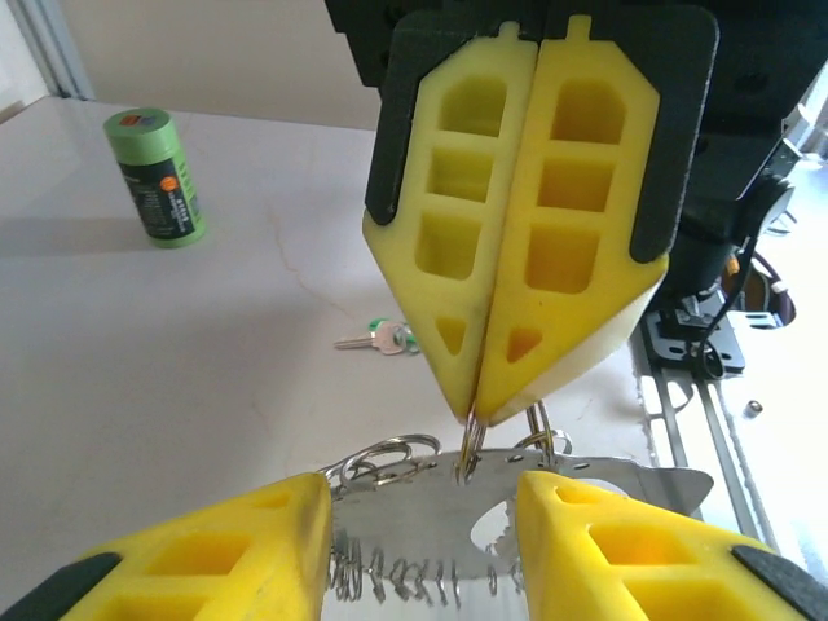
is the gripper right of the tiny silver metal key
True or false?
Answer:
True.
From the fingertips, how far forward (along the gripper axis) is the tiny silver metal key in millimeters?
Answer:
261 millimetres.
